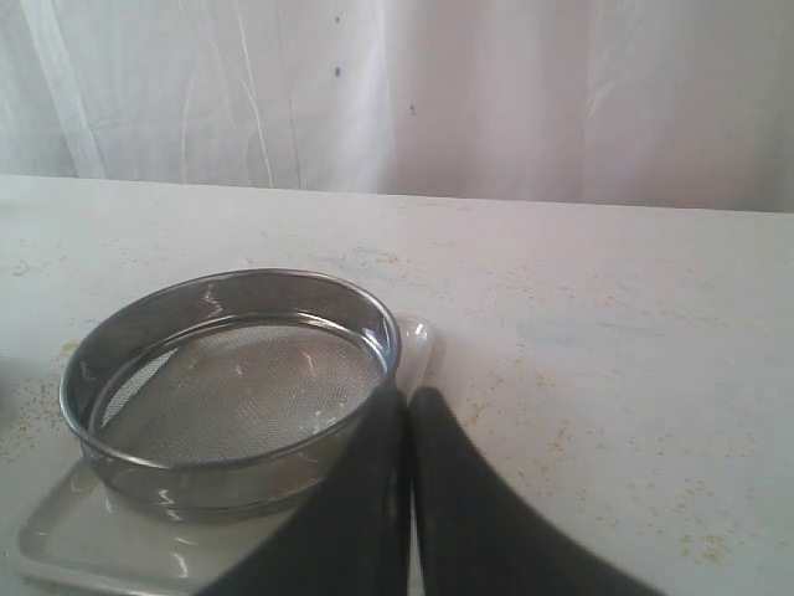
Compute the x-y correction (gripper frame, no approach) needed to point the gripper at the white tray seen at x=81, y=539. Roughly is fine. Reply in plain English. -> To point right at the white tray, I need to shift 168 mm left and 175 mm down.
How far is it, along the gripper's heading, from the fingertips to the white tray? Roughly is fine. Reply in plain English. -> Depth-wise, along the approach, the white tray lies in front of the fingers by 161 mm.
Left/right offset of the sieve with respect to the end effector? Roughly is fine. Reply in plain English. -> The lateral shift required before the jaws line up with the sieve is 124 mm left.
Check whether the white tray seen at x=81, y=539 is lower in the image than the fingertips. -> Yes.
